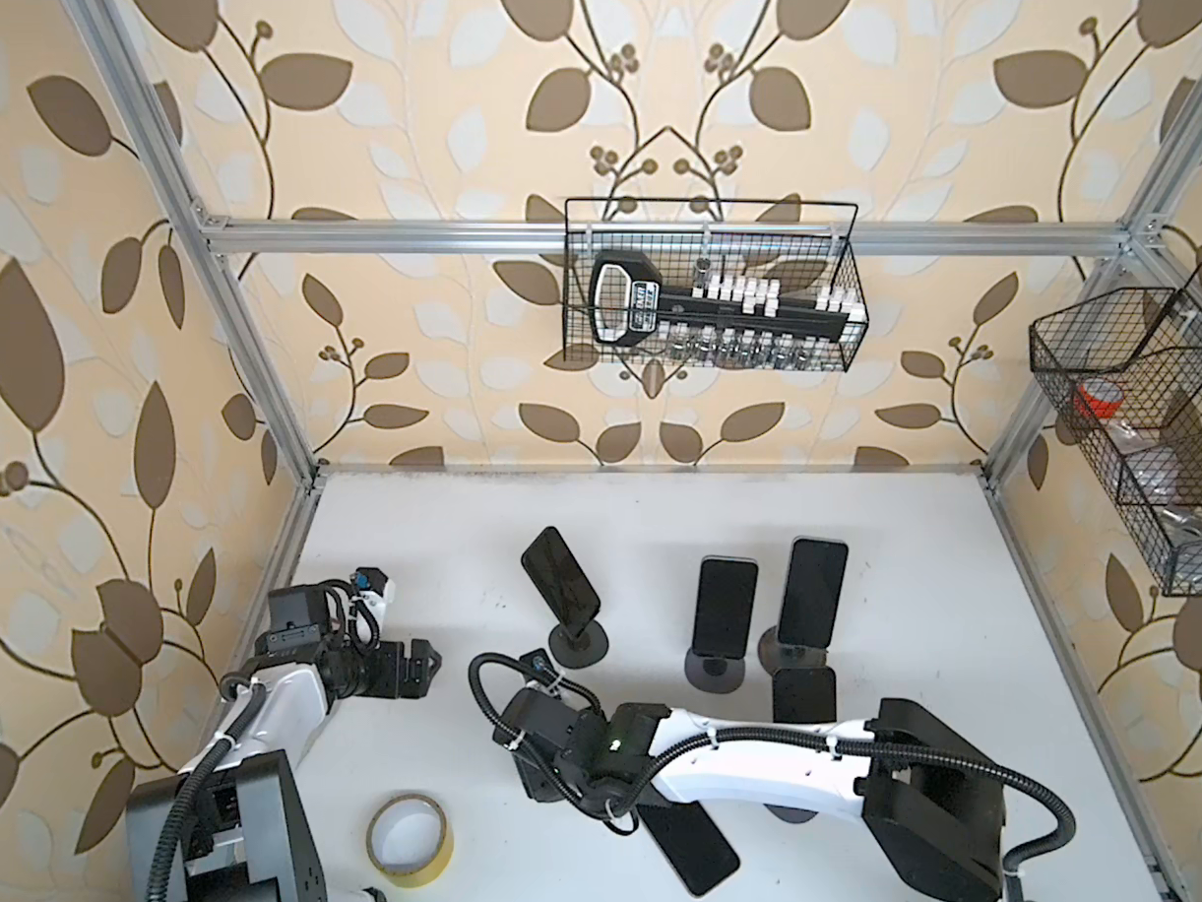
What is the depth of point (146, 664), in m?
0.86
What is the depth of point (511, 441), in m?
1.22
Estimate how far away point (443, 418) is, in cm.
118.9
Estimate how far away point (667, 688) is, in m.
0.98
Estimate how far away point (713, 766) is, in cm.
56.0
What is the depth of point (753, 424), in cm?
118.8
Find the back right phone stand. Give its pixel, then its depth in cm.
(776, 655), 99.4 cm
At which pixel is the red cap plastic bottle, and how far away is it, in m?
(1094, 395), 0.884 m
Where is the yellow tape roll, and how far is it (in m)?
(426, 875), 0.822 m
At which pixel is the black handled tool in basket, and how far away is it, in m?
(630, 303), 0.858 m
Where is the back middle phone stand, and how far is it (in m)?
(717, 674), 0.988 m
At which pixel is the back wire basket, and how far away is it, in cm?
(743, 285), 82.5 cm
